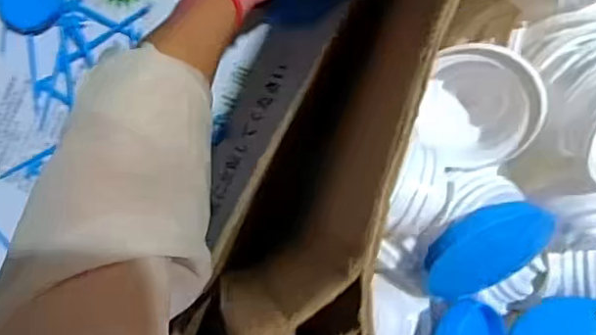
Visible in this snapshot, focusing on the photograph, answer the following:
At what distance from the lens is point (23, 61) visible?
2.127ft

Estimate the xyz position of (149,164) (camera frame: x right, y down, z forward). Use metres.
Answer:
(-0.086, -0.002, 0.327)

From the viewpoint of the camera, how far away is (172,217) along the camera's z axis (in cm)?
32.6

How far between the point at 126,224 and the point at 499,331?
0.918 ft

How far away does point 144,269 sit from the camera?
0.280 m

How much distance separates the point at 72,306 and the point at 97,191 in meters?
0.079

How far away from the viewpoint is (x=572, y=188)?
40.8cm

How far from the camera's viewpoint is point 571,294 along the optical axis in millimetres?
472

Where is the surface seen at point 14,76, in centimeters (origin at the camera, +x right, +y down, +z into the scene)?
(-33.9, -11.0, 64.7)

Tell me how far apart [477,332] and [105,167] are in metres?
0.292

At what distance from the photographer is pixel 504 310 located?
46.6cm

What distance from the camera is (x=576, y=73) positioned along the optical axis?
37.7cm

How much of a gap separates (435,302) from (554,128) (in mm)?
137

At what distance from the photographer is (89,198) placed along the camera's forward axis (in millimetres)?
295

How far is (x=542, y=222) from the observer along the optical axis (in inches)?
16.10

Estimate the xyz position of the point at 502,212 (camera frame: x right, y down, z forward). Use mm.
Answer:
(116, 28, 400)

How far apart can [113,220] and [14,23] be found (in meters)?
0.456
